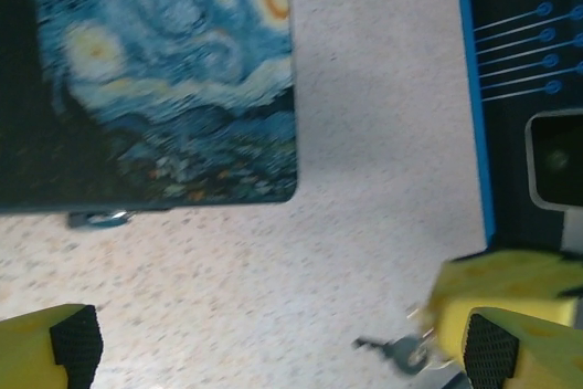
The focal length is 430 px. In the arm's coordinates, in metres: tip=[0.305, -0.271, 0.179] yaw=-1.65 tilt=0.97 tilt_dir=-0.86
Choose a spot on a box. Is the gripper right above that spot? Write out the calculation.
Box: at (108, 50)
Where the gripper would land: (35, 275)
Offset right in the image ≈ -0.004 m
Offset up in the image ≈ 0.091 m
Image right, in the arm's axes = (cos(yaw), sin(yaw)) = (cos(-1.65), sin(-1.65)) = (-0.079, -0.997)
Image up, in the arm's axes = (-sin(yaw), cos(yaw)) = (0.997, -0.079)
Move = offset right · image right + offset up · image up = -0.004 · (-0.079, -0.997) + 0.091 · (0.997, -0.079) = (0.091, -0.003) m
Goal = tip + move = (0.305, -0.271) + (0.091, -0.003) = (0.396, -0.274) m
Distance to move = √(0.091² + (-0.003)²) = 0.091 m
Lined up (within 0.02 m)? 0.091 ≥ 0.02, so no
